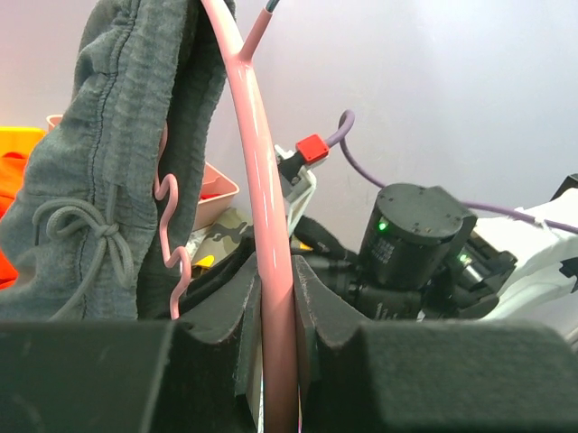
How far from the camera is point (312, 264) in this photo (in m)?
0.270

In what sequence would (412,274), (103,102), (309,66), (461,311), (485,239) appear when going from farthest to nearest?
1. (309,66)
2. (485,239)
3. (461,311)
4. (412,274)
5. (103,102)

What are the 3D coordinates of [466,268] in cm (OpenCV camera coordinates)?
(14.9, 3.9, 28.3)

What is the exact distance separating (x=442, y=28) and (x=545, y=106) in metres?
0.212

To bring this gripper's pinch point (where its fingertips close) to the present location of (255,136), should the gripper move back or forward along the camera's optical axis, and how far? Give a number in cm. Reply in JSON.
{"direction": "back", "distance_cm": 2.5}

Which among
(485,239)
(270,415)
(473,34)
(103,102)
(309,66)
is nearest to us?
(270,415)

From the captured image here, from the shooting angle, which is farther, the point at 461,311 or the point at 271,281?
the point at 461,311

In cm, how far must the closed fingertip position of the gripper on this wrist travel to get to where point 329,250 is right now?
14.0

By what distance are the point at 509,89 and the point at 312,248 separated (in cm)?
52.1

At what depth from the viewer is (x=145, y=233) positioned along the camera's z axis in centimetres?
18.9

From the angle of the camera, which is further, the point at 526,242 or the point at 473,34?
the point at 473,34

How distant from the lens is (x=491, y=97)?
1.957 feet

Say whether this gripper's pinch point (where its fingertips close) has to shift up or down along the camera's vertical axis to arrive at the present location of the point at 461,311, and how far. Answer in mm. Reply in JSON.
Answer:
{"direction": "down", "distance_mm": 54}

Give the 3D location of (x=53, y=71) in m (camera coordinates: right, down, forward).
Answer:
(-0.430, -0.279, 0.659)

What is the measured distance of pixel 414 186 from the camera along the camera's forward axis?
9.77 inches

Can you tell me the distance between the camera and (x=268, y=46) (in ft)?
2.445

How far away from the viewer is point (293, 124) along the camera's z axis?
0.760 metres

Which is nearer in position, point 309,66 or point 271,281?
point 271,281

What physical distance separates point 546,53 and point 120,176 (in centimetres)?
66.7

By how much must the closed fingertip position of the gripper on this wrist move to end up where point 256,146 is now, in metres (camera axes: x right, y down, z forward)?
(-0.007, -0.044, -0.026)

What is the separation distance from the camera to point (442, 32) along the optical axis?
1.982 ft

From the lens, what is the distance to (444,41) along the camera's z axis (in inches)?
23.82

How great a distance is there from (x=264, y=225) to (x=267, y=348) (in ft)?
0.125

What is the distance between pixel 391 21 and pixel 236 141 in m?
0.402

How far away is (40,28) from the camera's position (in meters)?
0.600

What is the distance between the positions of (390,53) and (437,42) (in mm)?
80

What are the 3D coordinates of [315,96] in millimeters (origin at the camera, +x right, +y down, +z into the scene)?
(69, -252, 727)
